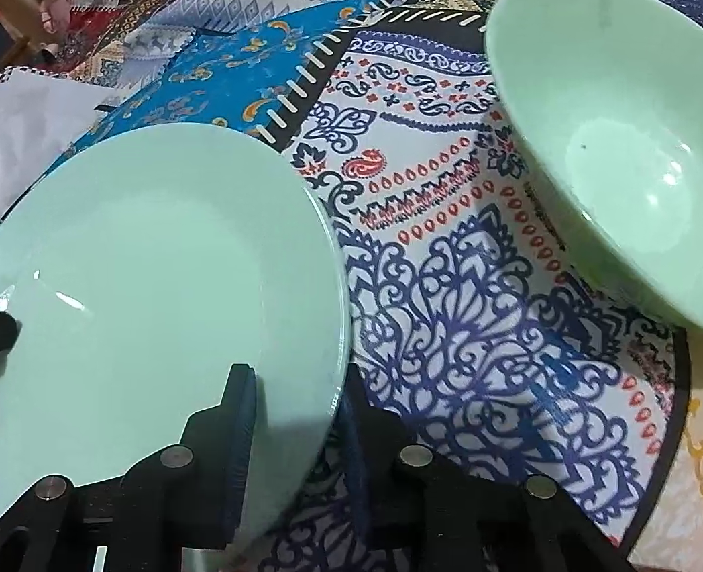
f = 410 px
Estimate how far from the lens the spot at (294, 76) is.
approximately 172 mm
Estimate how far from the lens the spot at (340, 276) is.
approximately 116 mm
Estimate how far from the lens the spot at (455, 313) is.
approximately 115 mm
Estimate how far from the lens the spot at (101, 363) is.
approximately 124 mm
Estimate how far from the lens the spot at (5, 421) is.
approximately 112 mm
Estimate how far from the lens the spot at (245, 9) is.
approximately 320 mm
